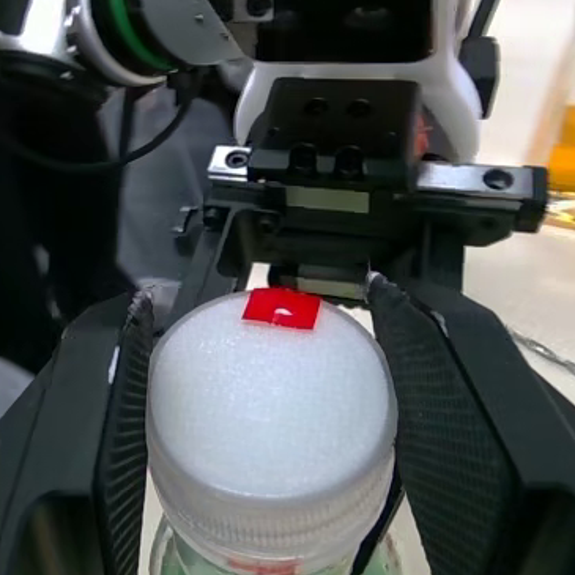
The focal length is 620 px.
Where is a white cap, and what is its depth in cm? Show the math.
Location: (271, 416)
Edges: (146, 426), (393, 439)
Apparent size = sqrt((393 - 146)^2 + (439 - 426)^2) = 247 px
Physical size: about 3.3 cm
Distance from the camera = focal length * physical size / apparent size = 620 * 3.3 / 247 = 8.3 cm
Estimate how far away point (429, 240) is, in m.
0.135
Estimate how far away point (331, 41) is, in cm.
12.2
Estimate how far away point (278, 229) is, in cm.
14.7
